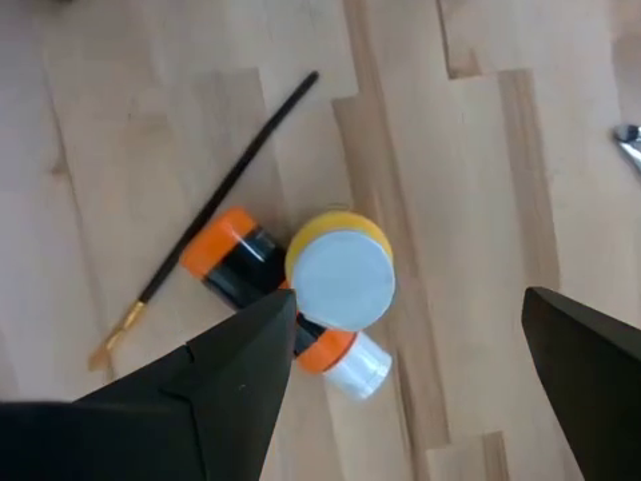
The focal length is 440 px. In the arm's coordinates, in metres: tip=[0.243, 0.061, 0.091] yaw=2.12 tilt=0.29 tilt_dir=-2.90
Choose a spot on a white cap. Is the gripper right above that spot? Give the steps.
White cap: pixel (359, 372)
Where the gripper would land: (383, 258)
Error right in the picture ≈ -0.013 m
Error up in the picture ≈ -0.046 m
Picture right, in the arm's axes = (cos(yaw), sin(yaw)) = (cos(2.12), sin(2.12)) = (-0.522, 0.853)
Picture up, in the arm's axes = (-sin(yaw), cos(yaw)) = (-0.853, -0.522)
Move = error right * picture right + error up * picture up = -0.013 * (-0.522, 0.853) + (-0.046) * (-0.853, -0.522) = (0.046, 0.013) m
New position = tip + move = (0.243, 0.061) + (0.046, 0.013) = (0.289, 0.074) m
Length of the move = sqrt(0.046^2 + 0.013^2) = 0.048 m
Lined up (within 0.02 m)? 0.048 >= 0.02, so no
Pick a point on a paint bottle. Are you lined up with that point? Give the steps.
Paint bottle: pixel (235, 255)
Where the gripper would land: (383, 258)
Error right in the picture ≈ -0.063 m
Error up in the picture ≈ 0.006 m
Picture right, in the arm's axes = (cos(yaw), sin(yaw)) = (cos(2.12), sin(2.12)) = (-0.522, 0.853)
Picture up, in the arm's axes = (-sin(yaw), cos(yaw)) = (-0.853, -0.522)
Move = error right * picture right + error up * picture up = -0.063 * (-0.522, 0.853) + 0.006 * (-0.853, -0.522) = (0.028, -0.057) m
New position = tip + move = (0.243, 0.061) + (0.028, -0.057) = (0.271, 0.004) m
Length of the move = sqrt(0.028^2 + (-0.057)^2) = 0.064 m
Lined up (within 0.02 m)? 0.064 >= 0.02, so no
